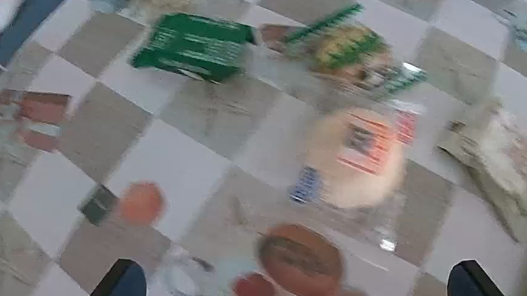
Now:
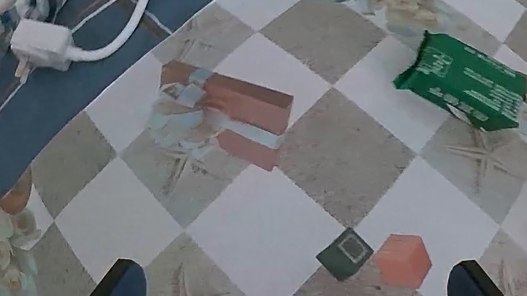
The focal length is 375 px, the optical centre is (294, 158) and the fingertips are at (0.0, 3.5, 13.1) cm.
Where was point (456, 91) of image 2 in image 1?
[176, 56]
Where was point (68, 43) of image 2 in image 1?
out of view
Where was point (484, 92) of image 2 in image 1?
[200, 49]
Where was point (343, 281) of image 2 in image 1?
[97, 226]
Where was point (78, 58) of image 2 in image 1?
out of view
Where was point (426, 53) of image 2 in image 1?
[154, 33]
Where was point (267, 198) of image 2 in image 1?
[50, 172]
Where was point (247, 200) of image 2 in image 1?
[39, 177]
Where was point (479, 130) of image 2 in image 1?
[212, 83]
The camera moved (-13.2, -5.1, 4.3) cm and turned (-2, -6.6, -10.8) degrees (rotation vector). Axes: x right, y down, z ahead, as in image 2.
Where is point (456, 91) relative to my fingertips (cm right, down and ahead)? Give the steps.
Same point in image 1: (176, 56)
Lens distortion: too large to triangulate
Estimated depth ~ 20.1 cm
Right of the camera ~ 9.4 cm
Down from the camera ~ -3.9 cm
From the fingertips = (right, down, depth) - fingertips = (9.4, -3.9, 20.1) - (0.0, 3.5, 13.1) = (9.4, -7.4, 7.0) cm
Between the fingers? no
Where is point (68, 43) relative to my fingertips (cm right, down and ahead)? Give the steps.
Same point in image 1: out of view, so can't triangulate
Estimated depth ~ 22.8 cm
Right of the camera ~ -16.4 cm
Down from the camera ~ -8.4 cm
From the fingertips = (right, down, depth) - fingertips = (-16.4, -8.4, 22.8) - (0.0, 3.5, 13.1) = (-16.4, -11.9, 9.7) cm
Between the fingers? no
